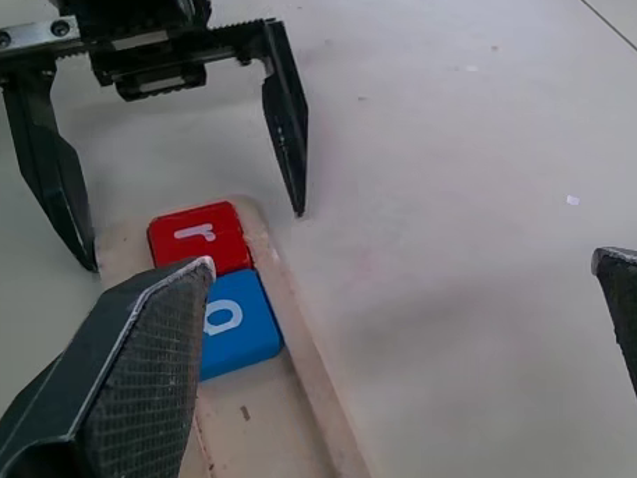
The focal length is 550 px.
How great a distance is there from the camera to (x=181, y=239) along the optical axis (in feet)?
0.632

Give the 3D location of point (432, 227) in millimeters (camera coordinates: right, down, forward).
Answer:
(45, -4, 212)

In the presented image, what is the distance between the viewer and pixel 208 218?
198 millimetres

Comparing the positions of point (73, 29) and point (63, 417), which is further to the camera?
point (73, 29)

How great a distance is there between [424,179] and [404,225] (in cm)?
2.6

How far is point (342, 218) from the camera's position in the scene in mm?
215

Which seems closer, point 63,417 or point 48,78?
point 63,417

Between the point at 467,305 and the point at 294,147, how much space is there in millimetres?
86

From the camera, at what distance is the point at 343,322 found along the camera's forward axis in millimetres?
187

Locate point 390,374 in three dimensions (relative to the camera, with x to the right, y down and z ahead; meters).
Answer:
(0.023, 0.043, 0.174)

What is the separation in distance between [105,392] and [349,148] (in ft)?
0.613

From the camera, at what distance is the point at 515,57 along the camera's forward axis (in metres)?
0.281

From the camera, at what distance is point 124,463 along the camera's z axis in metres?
0.065

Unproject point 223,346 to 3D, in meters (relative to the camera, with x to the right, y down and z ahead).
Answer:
(-0.029, 0.033, 0.169)

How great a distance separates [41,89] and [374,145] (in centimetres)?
12.8

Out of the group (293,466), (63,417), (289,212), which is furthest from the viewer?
(289,212)

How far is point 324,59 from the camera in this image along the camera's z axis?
10.74 inches

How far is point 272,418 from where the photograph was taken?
0.539ft

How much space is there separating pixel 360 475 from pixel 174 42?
0.157m

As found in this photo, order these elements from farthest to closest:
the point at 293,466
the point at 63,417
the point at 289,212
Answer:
1. the point at 289,212
2. the point at 293,466
3. the point at 63,417

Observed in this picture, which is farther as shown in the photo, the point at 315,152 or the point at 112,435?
the point at 315,152

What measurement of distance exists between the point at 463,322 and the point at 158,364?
0.130 m

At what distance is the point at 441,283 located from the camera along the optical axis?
0.644 feet
